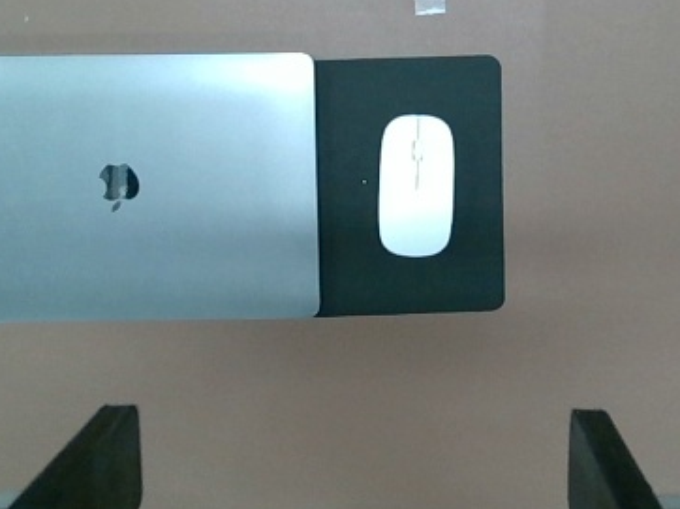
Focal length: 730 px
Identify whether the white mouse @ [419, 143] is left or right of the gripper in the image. right
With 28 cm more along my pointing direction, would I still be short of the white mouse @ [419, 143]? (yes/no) yes
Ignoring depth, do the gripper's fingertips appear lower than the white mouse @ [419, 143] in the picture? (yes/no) yes
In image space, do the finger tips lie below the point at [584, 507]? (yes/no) no
